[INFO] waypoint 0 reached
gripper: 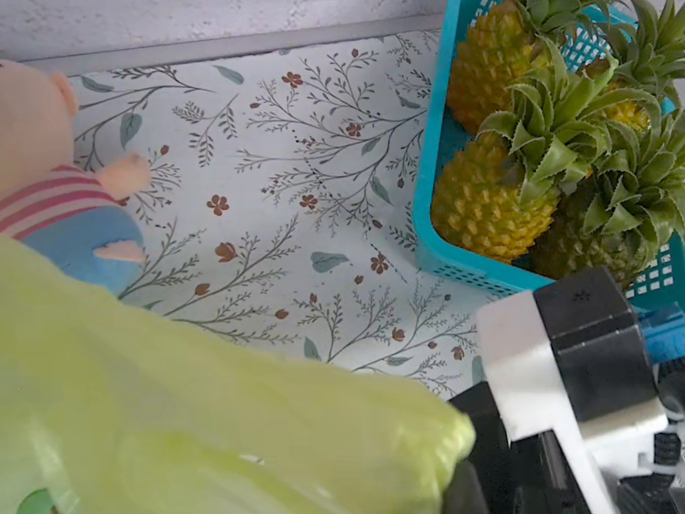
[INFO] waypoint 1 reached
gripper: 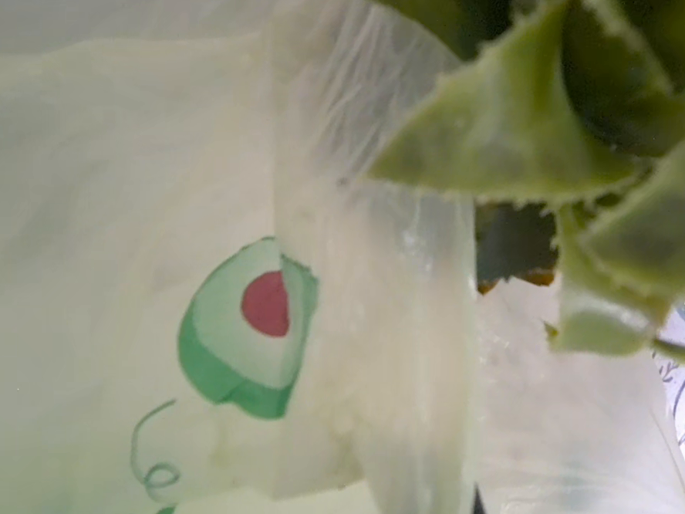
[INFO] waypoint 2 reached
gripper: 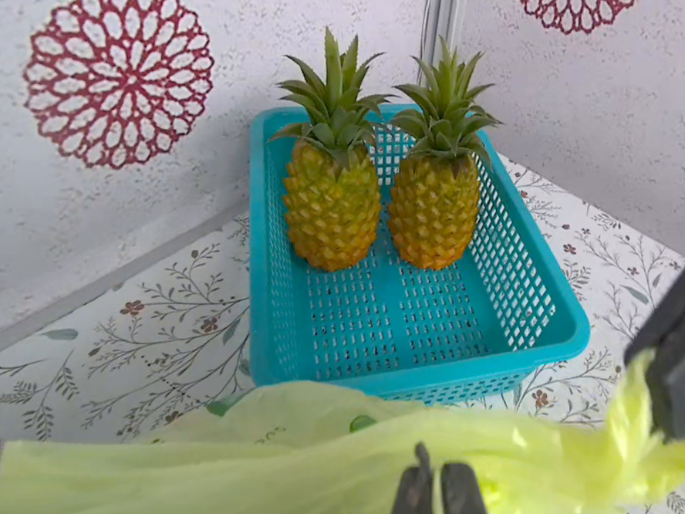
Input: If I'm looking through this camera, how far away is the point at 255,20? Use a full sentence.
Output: Relative to the camera, the point at 255,20 sits at a depth of 21.9 inches.
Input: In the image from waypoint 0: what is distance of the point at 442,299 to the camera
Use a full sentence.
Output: The camera depth at the point at 442,299 is 17.9 inches.
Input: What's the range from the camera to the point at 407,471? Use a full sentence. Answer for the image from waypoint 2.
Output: Relative to the camera, the point at 407,471 sits at a depth of 3.7 inches.
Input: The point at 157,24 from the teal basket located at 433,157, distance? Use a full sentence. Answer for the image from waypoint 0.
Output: The straight-line distance between the point at 157,24 and the teal basket located at 433,157 is 10.8 inches.
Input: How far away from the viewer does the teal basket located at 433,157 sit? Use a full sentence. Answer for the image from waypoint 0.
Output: The camera depth at the teal basket located at 433,157 is 15.4 inches.
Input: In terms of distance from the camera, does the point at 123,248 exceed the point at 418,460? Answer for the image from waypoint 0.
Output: Yes.
